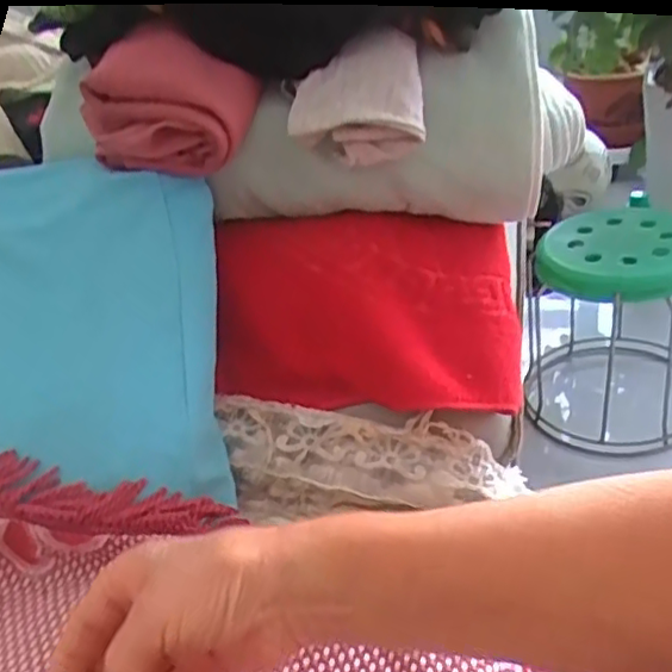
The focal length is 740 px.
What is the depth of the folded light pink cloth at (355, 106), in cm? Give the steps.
Endpoints: (287, 121), (424, 121)
Real size: about 8.6 cm
Size in the image = 424 - 287 = 137 px
Distance = focal length * real size / size in the image = 740 * 8.6 / 137 = 46.5 cm
